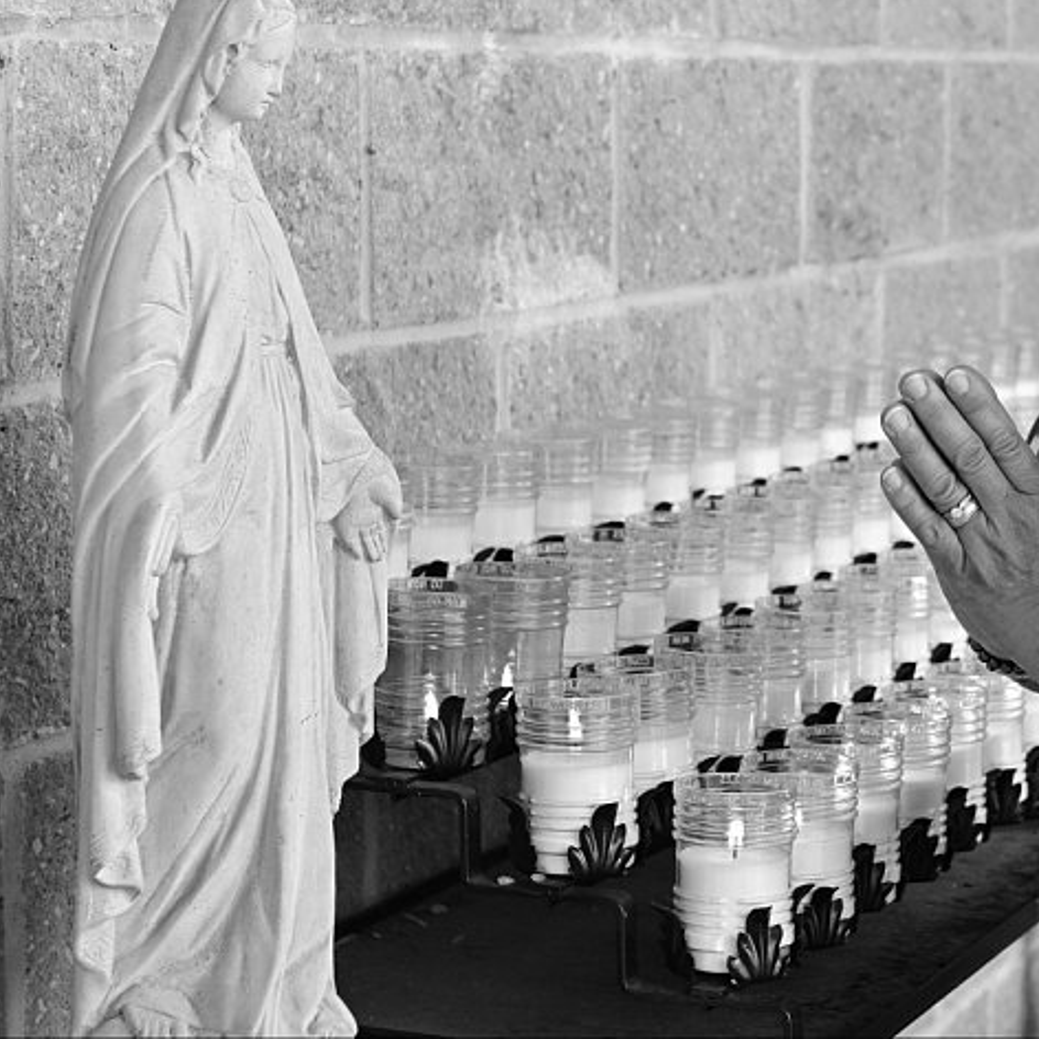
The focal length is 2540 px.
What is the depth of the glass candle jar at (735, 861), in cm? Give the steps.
Endpoints: (716, 771), (716, 977)
Actual size ≈ 16.8 cm
Size in pixels = 977 − 771 = 206 px
Distance from the camera = focal length × actual size / size in pixels = 2540 × 16.8 / 206 = 207.1 cm
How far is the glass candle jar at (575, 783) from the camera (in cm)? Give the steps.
Endpoints: (564, 677), (562, 876)
Actual size ≈ 16.6 cm
Size in pixels = √((564 − 562)² + (876 − 677)²) = 199 px
Distance from the camera = focal length × actual size / size in pixels = 2540 × 16.6 / 199 = 211.9 cm
